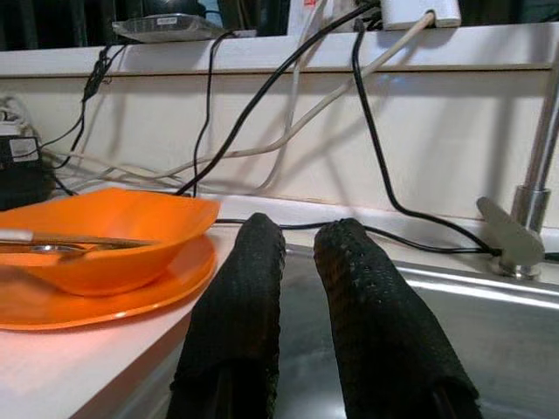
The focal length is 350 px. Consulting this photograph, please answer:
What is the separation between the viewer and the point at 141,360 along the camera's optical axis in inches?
8.97

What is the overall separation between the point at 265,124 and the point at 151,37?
180mm

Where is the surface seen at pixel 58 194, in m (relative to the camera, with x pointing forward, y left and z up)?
(0.587, 0.370, 0.016)

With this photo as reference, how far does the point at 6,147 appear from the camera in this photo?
531 mm

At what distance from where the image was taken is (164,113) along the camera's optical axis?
0.521m

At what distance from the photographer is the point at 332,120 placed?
1.435 feet

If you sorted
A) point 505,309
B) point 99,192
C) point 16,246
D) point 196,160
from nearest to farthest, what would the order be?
point 16,246
point 505,309
point 99,192
point 196,160

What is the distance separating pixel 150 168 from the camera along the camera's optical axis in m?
0.551

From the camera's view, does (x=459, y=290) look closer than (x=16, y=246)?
No

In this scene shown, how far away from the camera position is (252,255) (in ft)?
0.254

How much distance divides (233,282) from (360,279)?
26 mm

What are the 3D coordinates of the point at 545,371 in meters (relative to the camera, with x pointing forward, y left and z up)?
(0.313, -0.240, -0.151)

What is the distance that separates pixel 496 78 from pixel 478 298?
22.8cm

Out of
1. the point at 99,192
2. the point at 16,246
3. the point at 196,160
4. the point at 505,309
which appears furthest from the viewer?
the point at 196,160

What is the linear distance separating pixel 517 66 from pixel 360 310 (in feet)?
1.268

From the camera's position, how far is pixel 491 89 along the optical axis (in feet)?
1.213

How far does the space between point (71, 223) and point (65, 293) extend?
0.096 meters

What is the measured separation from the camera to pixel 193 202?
0.374 metres

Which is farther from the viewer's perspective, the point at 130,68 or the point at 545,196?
the point at 130,68

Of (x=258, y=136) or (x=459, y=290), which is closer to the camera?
(x=459, y=290)

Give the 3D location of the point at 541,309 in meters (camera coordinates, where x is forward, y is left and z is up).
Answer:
(0.308, -0.234, -0.094)

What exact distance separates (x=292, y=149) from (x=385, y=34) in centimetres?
17.4

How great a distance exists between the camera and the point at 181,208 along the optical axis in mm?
377
